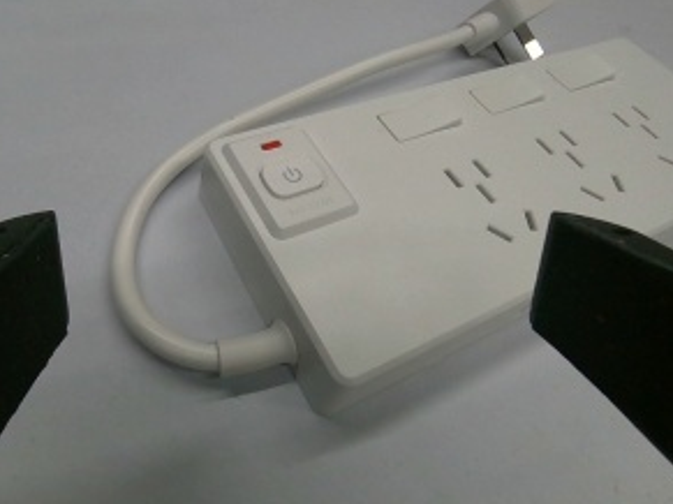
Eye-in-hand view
How wide does the power button near 292,174 measure?

1.8 cm

What's the 3D distance the power button near 292,174 to the white power strip near 380,199?

2.8 cm

